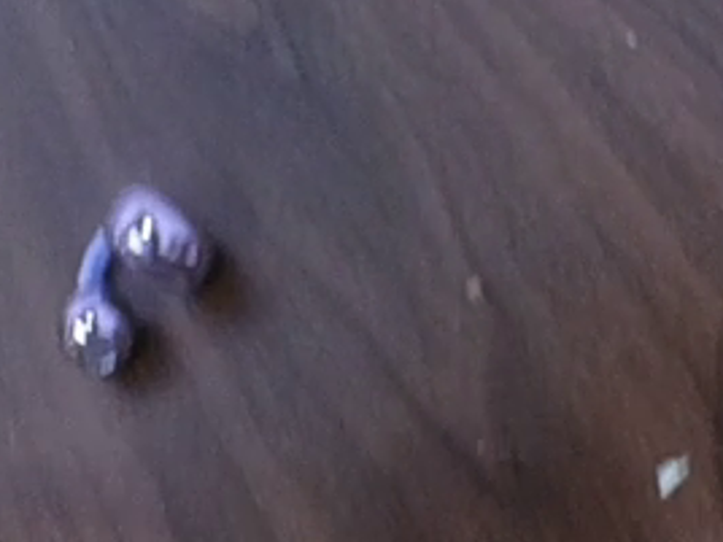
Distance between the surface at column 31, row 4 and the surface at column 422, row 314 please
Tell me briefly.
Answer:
Roughly 13cm.
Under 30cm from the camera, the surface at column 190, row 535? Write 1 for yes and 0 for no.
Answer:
1
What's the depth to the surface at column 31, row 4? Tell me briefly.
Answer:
Approximately 20cm.
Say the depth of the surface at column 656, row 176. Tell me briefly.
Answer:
Its depth is about 13cm.
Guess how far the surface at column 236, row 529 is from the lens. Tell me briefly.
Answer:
Maybe 12cm.
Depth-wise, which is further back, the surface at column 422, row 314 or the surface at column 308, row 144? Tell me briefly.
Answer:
The surface at column 308, row 144 is deeper.
